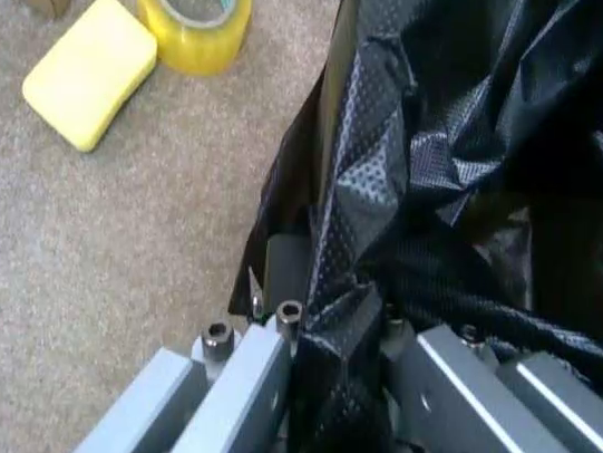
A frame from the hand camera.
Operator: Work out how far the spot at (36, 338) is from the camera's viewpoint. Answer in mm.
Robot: Somewhere near 293 millimetres.
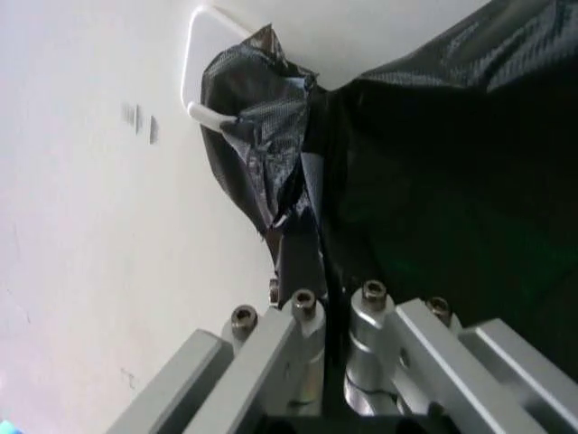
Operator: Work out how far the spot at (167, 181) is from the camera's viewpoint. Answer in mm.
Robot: Somewhere near 227 millimetres.
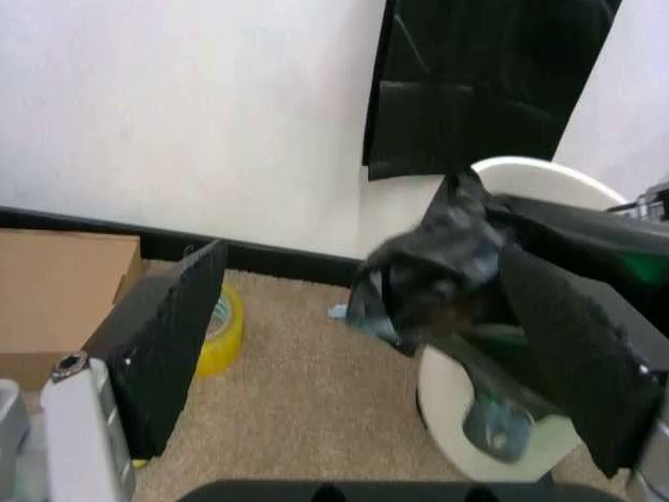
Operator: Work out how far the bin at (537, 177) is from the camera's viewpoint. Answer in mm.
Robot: Somewhere near 415 millimetres.
